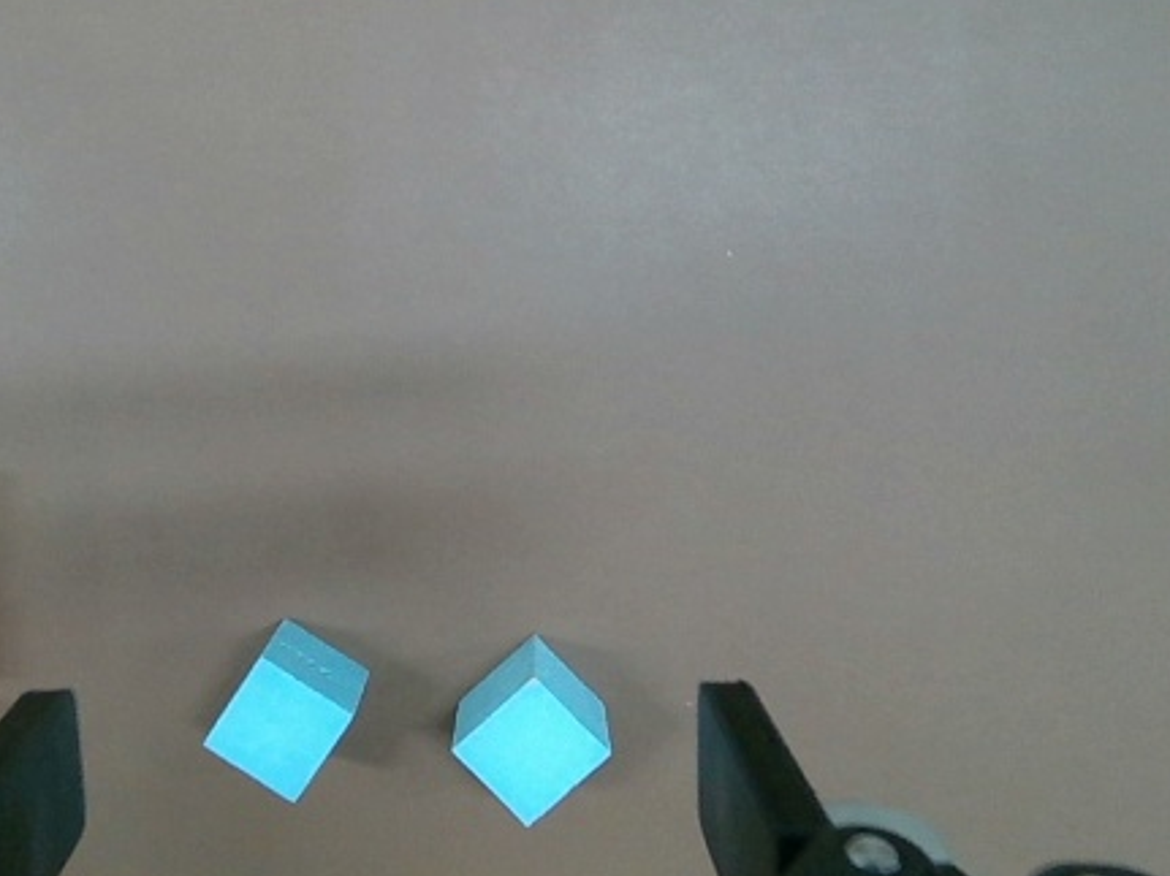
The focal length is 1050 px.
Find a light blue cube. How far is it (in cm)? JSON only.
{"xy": [289, 711], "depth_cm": 55.5}
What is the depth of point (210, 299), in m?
0.599
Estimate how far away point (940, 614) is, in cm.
58.7
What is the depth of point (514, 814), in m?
0.611
